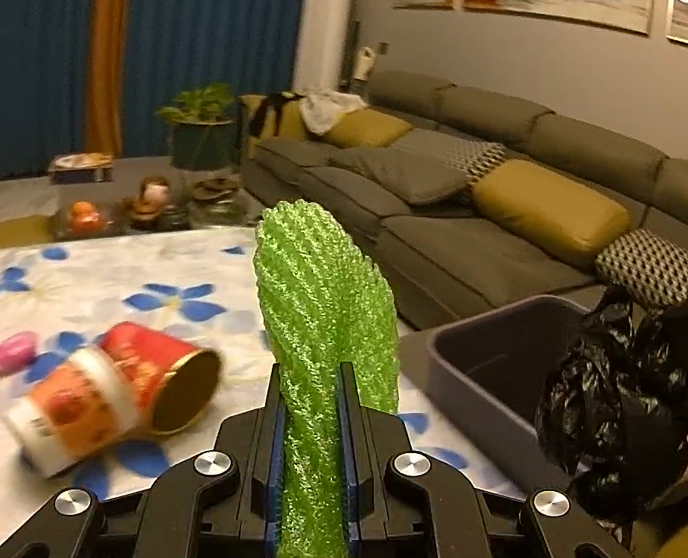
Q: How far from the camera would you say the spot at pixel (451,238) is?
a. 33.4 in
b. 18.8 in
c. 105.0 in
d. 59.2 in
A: d
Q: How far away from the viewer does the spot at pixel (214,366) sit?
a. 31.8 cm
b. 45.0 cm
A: a
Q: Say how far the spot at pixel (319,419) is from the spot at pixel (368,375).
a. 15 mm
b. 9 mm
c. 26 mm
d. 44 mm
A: c
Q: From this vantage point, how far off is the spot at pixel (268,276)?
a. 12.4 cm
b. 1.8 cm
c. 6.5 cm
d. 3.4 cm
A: a
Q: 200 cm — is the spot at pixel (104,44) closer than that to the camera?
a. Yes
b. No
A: b
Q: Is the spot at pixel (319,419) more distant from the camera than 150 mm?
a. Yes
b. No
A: b
